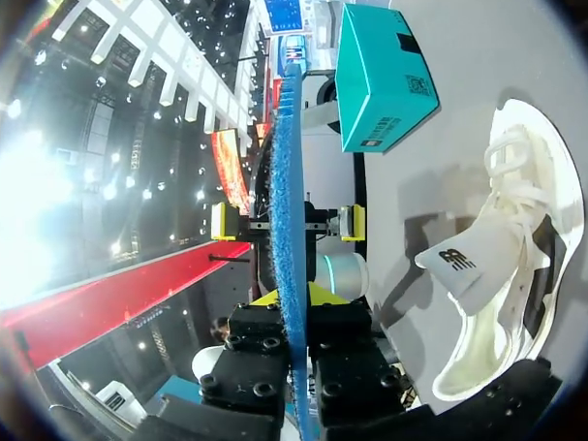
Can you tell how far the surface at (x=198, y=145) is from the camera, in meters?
about 5.582 meters
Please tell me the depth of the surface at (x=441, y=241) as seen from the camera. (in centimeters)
about 31.3 centimeters
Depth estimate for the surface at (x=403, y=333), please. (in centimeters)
about 43.9 centimeters
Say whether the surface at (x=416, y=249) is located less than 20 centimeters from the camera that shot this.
no
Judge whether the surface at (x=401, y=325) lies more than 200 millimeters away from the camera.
yes
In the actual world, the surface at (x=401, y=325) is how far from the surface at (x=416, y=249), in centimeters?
about 22.6 centimeters
